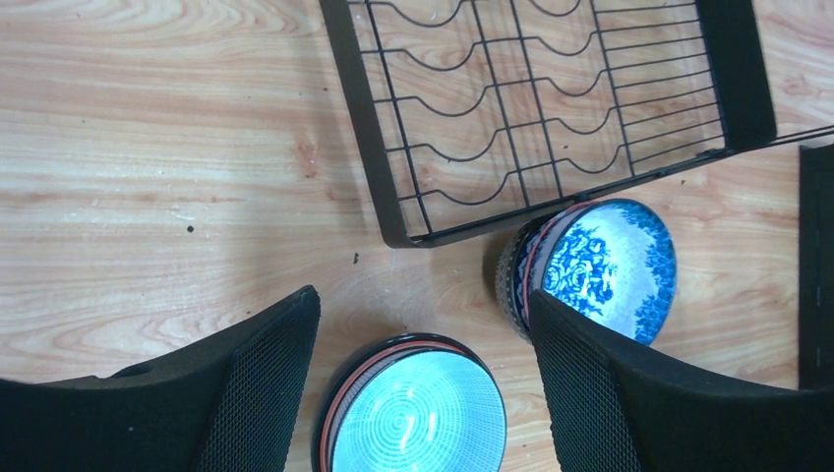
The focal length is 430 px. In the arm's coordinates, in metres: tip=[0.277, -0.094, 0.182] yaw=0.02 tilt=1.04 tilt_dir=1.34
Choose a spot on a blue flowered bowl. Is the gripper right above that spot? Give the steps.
Blue flowered bowl: pixel (609, 274)
Where the gripper would land: (333, 288)
Error right in the picture ~ 0.202 m
Error up in the picture ~ 0.015 m
Picture right, in the arm's axes = (cos(yaw), sin(yaw)) = (cos(0.02), sin(0.02)) = (1.000, 0.020)
Picture up, in the arm's axes = (-sin(yaw), cos(yaw)) = (-0.020, 1.000)
Move = error right * picture right + error up * picture up = 0.202 * (1.000, 0.020) + 0.015 * (-0.020, 1.000) = (0.202, 0.019) m
New position = tip + move = (0.277, -0.094) + (0.202, 0.019) = (0.479, -0.075) m
Length of the move = sqrt(0.202**2 + 0.019**2) = 0.203 m
Lined up (within 0.02 m)? 0.203 >= 0.02, so no
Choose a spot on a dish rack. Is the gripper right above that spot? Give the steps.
Dish rack: pixel (534, 103)
Where the gripper would land: (333, 288)
Error right in the picture ~ 0.171 m
Error up in the picture ~ 0.169 m
Picture right, in the arm's axes = (cos(yaw), sin(yaw)) = (cos(0.02), sin(0.02)) = (1.000, 0.020)
Picture up, in the arm's axes = (-sin(yaw), cos(yaw)) = (-0.020, 1.000)
Move = error right * picture right + error up * picture up = 0.171 * (1.000, 0.020) + 0.169 * (-0.020, 1.000) = (0.168, 0.172) m
New position = tip + move = (0.277, -0.094) + (0.168, 0.172) = (0.445, 0.078) m
Length of the move = sqrt(0.168**2 + 0.172**2) = 0.240 m
Lined up (within 0.02 m)? 0.240 >= 0.02, so no
